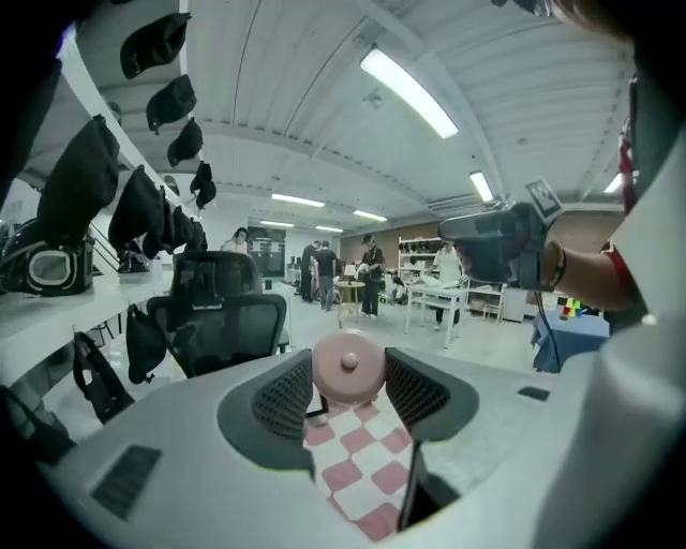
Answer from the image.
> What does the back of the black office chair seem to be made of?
It seems to be made of mesh.
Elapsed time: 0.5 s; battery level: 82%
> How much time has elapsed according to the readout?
The elapsed time is 0.5 s.
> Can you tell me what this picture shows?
A gripper holds a round pink object over a checkered surface in a bright workshop, with black caps or bags hanging on the left and several people standing around tables in the background.
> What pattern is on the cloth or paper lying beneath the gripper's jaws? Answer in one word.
Checkered
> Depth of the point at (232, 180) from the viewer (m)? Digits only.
2.87
